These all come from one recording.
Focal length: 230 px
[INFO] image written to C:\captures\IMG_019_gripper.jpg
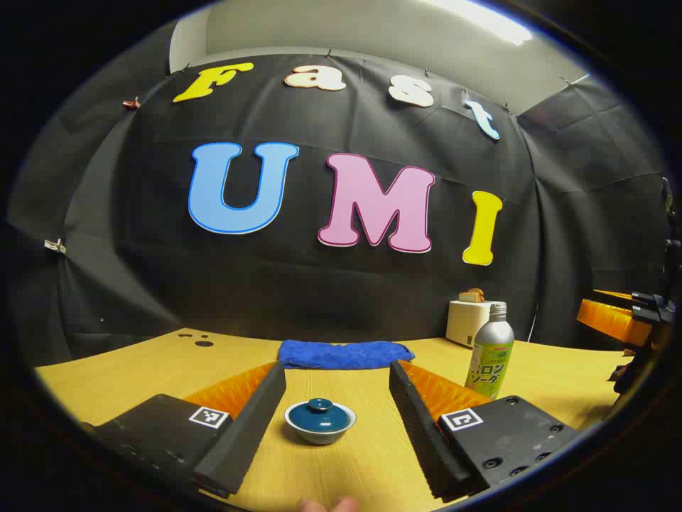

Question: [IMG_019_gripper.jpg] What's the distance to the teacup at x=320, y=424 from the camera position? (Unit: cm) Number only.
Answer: 16.6

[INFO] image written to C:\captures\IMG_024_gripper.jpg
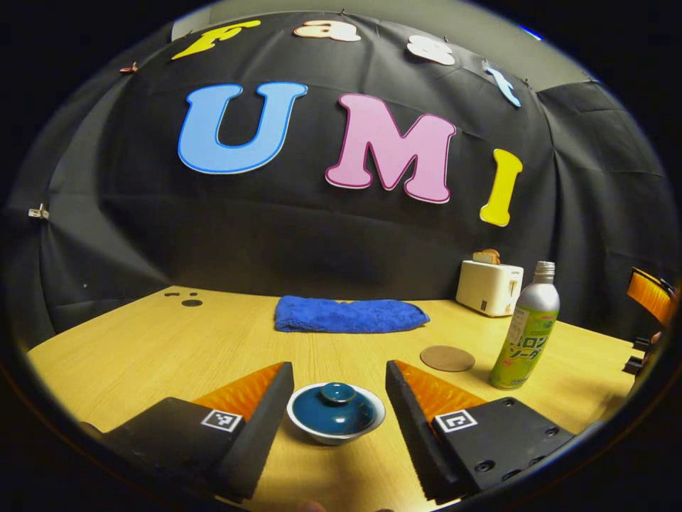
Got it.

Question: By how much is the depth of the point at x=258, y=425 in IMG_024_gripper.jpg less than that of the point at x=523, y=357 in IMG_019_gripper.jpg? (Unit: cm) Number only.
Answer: 33.9

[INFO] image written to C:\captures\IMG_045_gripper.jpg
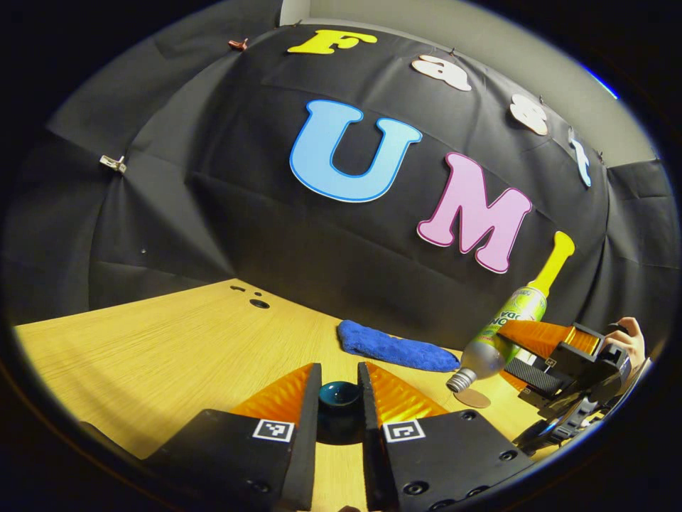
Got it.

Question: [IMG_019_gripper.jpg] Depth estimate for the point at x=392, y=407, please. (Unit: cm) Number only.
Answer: 27.6

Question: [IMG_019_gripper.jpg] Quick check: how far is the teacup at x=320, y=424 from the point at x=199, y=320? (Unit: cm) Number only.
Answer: 62.4

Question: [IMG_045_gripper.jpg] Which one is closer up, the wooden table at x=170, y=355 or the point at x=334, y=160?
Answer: wooden table at x=170, y=355

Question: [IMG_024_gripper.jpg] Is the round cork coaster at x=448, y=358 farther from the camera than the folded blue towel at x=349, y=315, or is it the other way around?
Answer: folded blue towel

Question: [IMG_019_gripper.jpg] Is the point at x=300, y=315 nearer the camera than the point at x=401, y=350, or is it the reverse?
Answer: point at x=401, y=350

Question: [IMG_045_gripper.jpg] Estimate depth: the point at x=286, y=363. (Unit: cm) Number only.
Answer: 31.6

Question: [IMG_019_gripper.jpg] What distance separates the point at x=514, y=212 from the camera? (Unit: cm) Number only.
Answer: 71.4

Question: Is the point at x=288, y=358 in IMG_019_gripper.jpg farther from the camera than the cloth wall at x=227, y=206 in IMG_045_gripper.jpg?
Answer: No

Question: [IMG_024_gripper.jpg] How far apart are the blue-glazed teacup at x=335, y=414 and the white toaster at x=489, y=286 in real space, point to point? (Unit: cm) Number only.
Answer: 59.7

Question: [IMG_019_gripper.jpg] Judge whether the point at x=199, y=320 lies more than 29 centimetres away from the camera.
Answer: Yes

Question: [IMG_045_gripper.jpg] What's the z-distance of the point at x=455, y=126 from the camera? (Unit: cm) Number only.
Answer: 55.5

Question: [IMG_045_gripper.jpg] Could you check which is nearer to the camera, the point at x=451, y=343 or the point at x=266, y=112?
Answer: point at x=266, y=112

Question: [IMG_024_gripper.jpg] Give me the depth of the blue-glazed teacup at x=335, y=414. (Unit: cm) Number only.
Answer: 10.9

